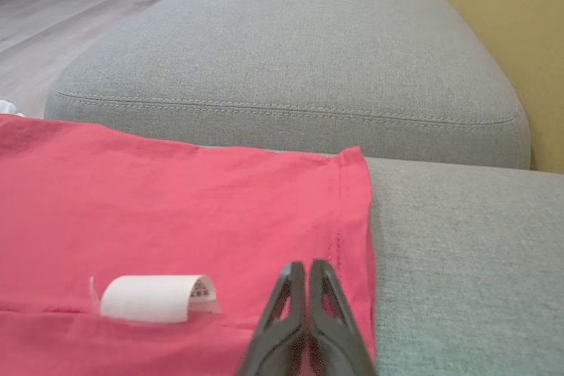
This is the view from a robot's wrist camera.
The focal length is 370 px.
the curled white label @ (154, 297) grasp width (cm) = 1.4
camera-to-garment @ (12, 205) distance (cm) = 16.1
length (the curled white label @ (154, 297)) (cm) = 3.5
